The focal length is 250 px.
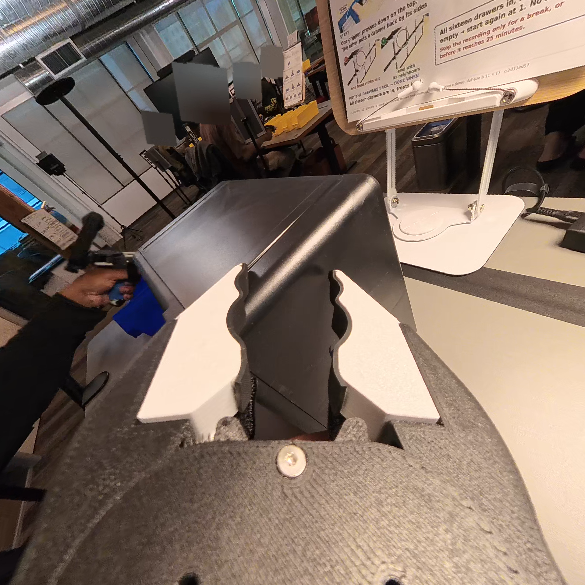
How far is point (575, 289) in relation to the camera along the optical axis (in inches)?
10.01

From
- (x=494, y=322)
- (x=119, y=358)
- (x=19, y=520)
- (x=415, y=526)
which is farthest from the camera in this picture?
(x=19, y=520)

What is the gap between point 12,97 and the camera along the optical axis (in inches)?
180.79

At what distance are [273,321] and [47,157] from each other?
19.908 ft

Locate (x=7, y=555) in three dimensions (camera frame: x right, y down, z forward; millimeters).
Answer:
(-422, 389, 363)

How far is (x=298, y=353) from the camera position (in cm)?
16.5

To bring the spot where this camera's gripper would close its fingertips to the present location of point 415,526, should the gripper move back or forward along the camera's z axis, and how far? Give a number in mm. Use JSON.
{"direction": "back", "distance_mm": 110}

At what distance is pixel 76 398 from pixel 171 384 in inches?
28.82

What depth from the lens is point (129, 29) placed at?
4820mm

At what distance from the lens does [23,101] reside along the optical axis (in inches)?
184.30

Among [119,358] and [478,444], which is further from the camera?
[119,358]

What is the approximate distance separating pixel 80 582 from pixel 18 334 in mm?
601

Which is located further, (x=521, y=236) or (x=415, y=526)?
(x=521, y=236)

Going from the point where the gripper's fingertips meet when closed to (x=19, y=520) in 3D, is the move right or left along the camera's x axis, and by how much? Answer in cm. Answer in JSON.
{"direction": "left", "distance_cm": 179.5}

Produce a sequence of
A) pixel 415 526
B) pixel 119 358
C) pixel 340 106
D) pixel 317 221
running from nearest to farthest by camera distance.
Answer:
1. pixel 415 526
2. pixel 317 221
3. pixel 340 106
4. pixel 119 358

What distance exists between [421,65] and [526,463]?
0.422 m

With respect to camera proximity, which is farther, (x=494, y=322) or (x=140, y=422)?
(x=494, y=322)

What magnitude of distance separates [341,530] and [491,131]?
42.6 cm

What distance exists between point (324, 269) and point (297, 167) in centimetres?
312.9

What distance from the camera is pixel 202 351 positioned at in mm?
80

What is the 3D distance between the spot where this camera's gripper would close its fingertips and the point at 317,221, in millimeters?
35

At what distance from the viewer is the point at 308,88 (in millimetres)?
4387

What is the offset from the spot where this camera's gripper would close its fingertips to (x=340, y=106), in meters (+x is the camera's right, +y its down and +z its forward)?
(0.082, -0.297, 0.260)

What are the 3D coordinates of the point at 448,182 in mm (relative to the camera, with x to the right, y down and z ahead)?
(1122, -790, 1760)

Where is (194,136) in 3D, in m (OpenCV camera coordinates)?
(-1.014, -1.608, 2.533)

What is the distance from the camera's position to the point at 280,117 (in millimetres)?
2399

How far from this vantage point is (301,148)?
13.220ft
